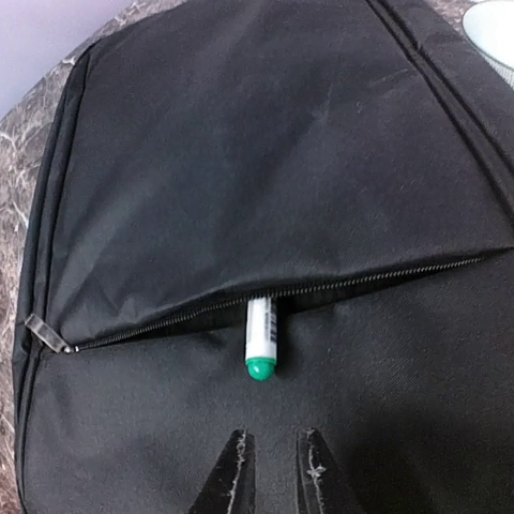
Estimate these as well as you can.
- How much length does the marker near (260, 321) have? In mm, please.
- 32 mm.
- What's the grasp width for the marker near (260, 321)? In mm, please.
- 11 mm.
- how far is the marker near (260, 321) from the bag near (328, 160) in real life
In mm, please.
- 77 mm.
